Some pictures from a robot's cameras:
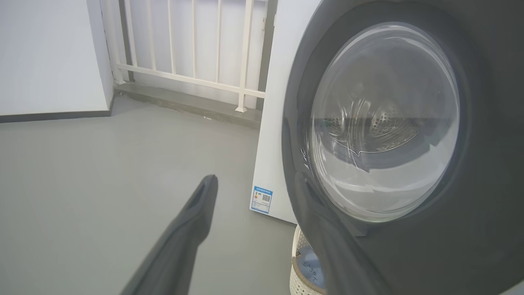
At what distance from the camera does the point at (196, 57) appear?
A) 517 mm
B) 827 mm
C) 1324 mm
C) 1324 mm
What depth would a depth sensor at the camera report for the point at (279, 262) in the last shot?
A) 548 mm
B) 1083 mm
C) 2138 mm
A) 548 mm
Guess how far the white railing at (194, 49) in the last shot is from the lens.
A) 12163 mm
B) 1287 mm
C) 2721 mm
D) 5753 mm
B) 1287 mm
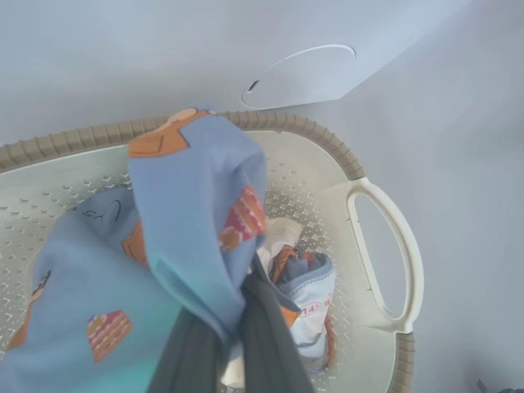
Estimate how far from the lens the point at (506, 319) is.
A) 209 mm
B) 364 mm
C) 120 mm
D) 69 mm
B) 364 mm
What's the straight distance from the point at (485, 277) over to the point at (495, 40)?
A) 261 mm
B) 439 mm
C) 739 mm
B) 439 mm
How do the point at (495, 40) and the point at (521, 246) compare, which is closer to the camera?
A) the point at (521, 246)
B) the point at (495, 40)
A) the point at (521, 246)
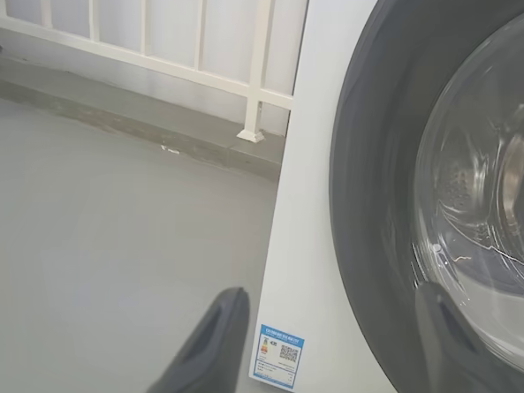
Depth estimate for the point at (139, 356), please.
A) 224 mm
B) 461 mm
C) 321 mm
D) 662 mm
D) 662 mm
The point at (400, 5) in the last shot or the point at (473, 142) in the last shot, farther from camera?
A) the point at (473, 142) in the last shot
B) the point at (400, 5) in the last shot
A) the point at (473, 142) in the last shot
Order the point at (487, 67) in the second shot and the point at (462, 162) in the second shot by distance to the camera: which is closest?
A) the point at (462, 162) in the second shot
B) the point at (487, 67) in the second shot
A) the point at (462, 162) in the second shot
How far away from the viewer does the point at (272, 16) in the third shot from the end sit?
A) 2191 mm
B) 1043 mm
B) 1043 mm
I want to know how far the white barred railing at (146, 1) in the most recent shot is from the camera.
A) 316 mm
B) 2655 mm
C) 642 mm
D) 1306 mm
D) 1306 mm
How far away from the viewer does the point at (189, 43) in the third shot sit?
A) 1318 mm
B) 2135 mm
A) 1318 mm
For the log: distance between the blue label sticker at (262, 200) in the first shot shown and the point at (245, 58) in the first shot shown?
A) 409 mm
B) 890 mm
B) 890 mm
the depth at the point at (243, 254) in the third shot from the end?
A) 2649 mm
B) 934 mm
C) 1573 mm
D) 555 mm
D) 555 mm
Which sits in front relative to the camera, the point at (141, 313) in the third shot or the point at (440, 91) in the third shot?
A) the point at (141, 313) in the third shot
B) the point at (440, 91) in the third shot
B) the point at (440, 91) in the third shot
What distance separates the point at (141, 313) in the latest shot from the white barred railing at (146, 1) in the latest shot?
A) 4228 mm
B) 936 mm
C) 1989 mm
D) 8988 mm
B) 936 mm
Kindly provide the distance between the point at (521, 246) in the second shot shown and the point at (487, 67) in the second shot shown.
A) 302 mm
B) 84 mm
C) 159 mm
A) 302 mm
